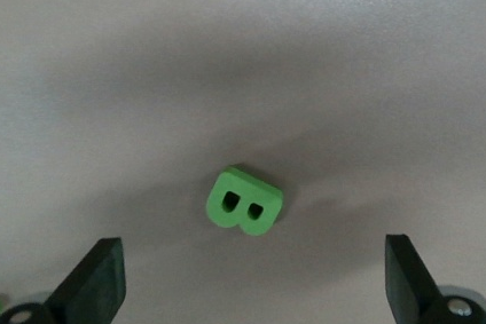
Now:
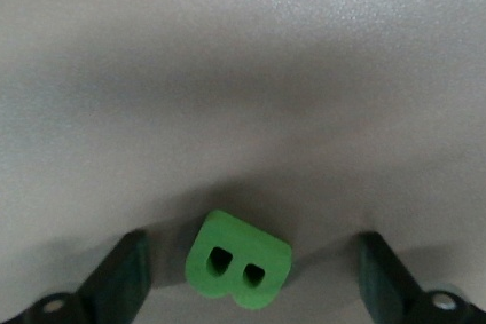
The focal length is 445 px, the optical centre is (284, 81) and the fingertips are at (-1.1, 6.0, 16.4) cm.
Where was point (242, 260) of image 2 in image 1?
[247, 200]
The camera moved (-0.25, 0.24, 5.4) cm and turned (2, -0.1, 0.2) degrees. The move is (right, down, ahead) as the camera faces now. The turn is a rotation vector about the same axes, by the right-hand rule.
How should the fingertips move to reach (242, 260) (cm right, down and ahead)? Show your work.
In image 1: (247, 200)
Lens distortion: small
Corrected for the turn = (247, 200) rotated by (-2, 0.1, -0.2) degrees = (248, 217)
Disparity in y = 217 - 260 = -43 px
Pixels from centre = 217 - 81 = 136 px
Depth = (focal length · move down - pixels from centre · move ahead) / disparity = (445 · 0.24 - 136 · 5.4) / (-43) = (106.8 - 734.4) / (-43) = -627.6 / (-43) = 14.6 cm
Right of the camera = (x - centre x) · depth / focal length = (242 - 284) · 14.6 / 445 = -1.4 cm
Down from the camera = (y - centre y) · depth / focal length = (260 - 81) · 14.6 / 445 = 5.9 cm
From the fingertips = (right, down, depth) - fingertips = (-1.4, 5.9, 14.6) - (-1.1, 6.0, 16.4) = (-0.3, -0.1, -1.8) cm
Would the fingertips close on that exact spot? yes
